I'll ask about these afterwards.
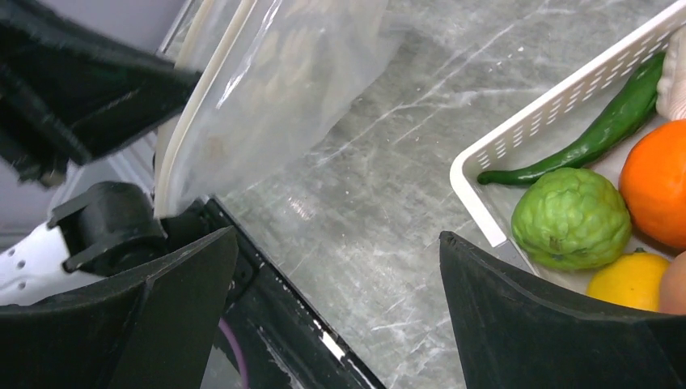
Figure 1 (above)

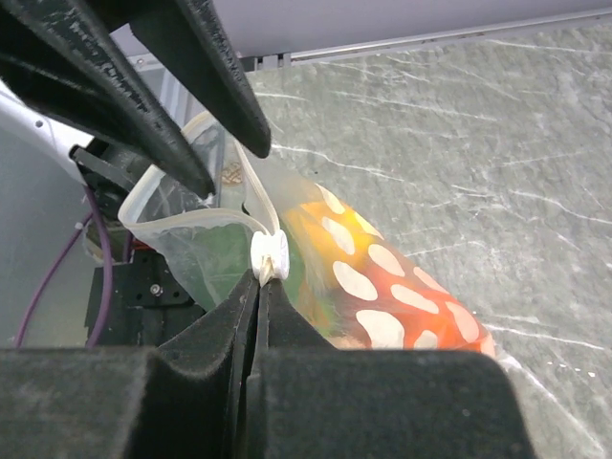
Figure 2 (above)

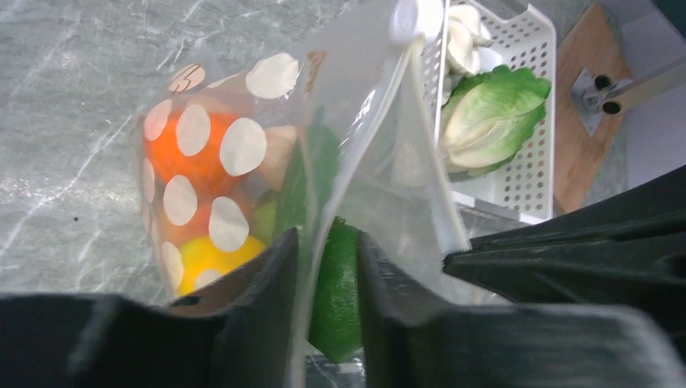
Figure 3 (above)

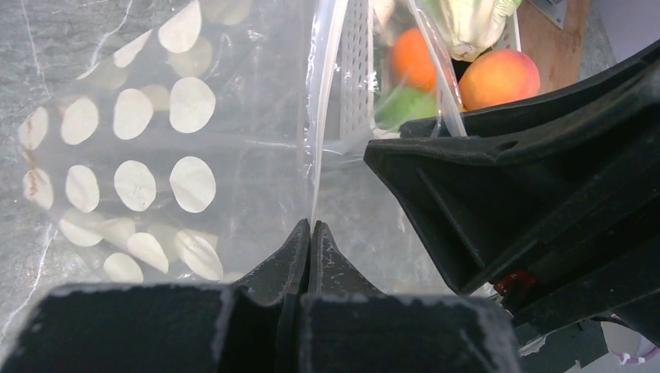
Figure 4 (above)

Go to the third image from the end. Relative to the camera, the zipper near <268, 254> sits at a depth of 13.0 cm.
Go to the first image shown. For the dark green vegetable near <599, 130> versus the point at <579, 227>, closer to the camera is the point at <579, 227>.
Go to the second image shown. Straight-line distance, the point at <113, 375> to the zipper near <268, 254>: 9.9 cm.
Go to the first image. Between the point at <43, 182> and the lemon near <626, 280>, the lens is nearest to the point at <43, 182>.
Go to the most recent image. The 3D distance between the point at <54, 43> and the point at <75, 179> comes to 12.1 cm.
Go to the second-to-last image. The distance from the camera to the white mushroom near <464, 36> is 41.6 cm.
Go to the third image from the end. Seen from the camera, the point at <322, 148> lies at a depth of 48.3 cm.
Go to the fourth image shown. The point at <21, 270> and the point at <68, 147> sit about 9.9 cm from each other.
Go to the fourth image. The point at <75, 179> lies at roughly 27.1 cm from the camera.
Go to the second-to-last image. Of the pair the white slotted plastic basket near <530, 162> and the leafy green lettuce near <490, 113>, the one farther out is the white slotted plastic basket.
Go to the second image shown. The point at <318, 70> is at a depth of 54.4 cm.
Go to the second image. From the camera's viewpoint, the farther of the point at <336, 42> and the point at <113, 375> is the point at <336, 42>.
